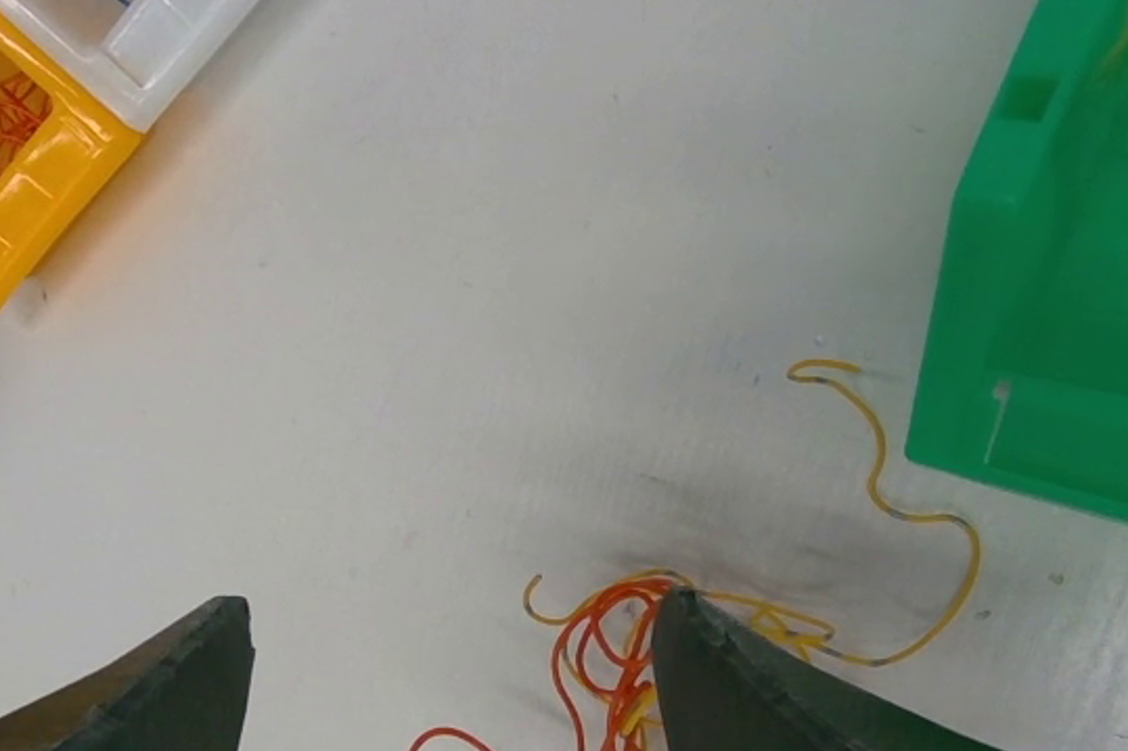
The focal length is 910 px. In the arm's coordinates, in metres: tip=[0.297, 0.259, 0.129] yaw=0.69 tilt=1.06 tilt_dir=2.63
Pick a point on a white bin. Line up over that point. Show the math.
White bin: at (128, 38)
Spot straight below the gripper: (689, 589)
Offset right in the picture ~ -0.179 m
Offset up in the picture ~ 0.190 m
Picture right, in the arm's axes = (cos(yaw), sin(yaw)) = (cos(0.69), sin(0.69)) = (0.771, 0.637)
Picture up, in the arm's axes = (-sin(yaw), cos(yaw)) = (-0.637, 0.771)
Move = offset right * picture right + offset up * picture up = -0.179 * (0.771, 0.637) + 0.190 * (-0.637, 0.771) = (-0.259, 0.032) m
Goal = tip + move = (0.297, 0.259) + (-0.259, 0.032) = (0.038, 0.291) m
Length of the move = sqrt((-0.259)**2 + 0.032**2) = 0.261 m
Lined up already (within 0.02 m)? 0.261 >= 0.02, so no
